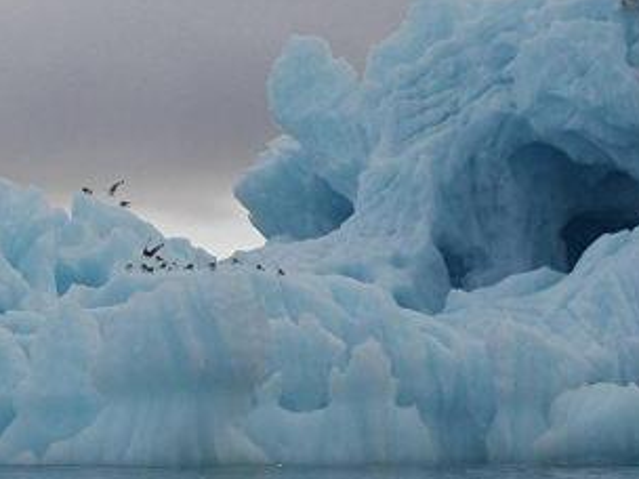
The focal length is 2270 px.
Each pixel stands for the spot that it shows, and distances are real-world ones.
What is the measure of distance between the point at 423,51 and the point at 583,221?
9.67 metres

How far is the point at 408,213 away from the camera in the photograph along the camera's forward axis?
70792 millimetres

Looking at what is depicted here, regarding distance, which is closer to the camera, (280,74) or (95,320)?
(95,320)

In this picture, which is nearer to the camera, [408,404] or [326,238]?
[408,404]

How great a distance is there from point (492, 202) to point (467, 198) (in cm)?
115

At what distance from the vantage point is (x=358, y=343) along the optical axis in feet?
198

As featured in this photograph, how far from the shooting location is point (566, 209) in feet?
248

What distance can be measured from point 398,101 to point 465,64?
2609 millimetres

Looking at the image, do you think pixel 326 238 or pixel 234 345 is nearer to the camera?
pixel 234 345

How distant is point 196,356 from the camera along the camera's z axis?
5768 centimetres

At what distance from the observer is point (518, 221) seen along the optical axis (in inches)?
2888

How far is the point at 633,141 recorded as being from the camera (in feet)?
225

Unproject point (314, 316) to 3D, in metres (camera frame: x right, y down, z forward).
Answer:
(-0.14, 2.03, 60.01)

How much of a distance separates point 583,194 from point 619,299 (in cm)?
1312

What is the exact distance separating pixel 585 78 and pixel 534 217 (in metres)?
9.01

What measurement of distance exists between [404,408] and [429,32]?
58.4 ft

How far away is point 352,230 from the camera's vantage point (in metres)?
72.4

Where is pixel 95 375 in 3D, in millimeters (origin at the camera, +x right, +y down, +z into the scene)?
(-5897, 3570, 59677)

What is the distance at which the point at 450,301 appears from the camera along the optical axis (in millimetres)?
67804

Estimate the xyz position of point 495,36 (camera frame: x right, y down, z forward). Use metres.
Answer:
(5.43, -6.27, 70.61)

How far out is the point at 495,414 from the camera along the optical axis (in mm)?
61209
